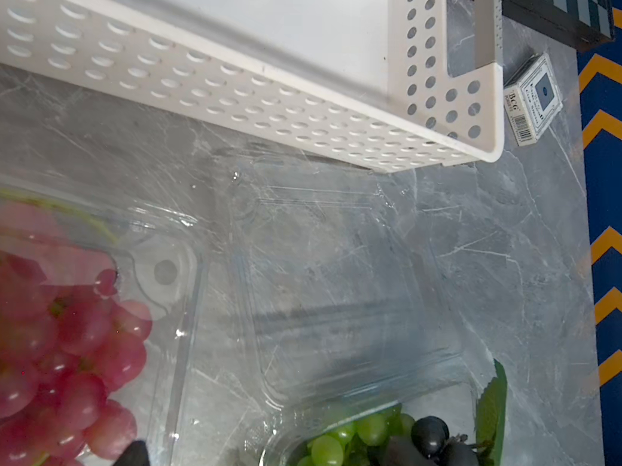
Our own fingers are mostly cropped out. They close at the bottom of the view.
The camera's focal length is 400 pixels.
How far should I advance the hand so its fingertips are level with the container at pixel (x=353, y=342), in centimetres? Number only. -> 16
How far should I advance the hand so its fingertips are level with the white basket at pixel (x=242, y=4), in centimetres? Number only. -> 22
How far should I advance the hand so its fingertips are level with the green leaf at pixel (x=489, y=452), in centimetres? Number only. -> 11
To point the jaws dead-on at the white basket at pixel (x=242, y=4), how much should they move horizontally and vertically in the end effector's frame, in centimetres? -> left: 2; up: 9
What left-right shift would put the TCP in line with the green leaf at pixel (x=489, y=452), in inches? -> right: 6
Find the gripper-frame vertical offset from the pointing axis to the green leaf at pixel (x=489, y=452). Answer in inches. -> down: 6
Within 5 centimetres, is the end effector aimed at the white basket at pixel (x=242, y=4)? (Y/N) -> N
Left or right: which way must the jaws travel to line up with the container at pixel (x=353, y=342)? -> right
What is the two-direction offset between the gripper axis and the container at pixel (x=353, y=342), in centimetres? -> right: 6; down: 11
